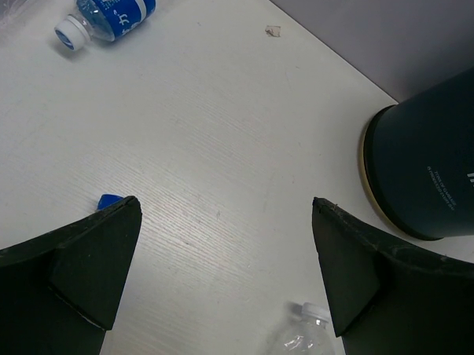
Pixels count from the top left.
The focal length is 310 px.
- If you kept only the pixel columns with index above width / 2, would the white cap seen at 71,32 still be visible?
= no
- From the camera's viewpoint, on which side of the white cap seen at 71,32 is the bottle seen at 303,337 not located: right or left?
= left
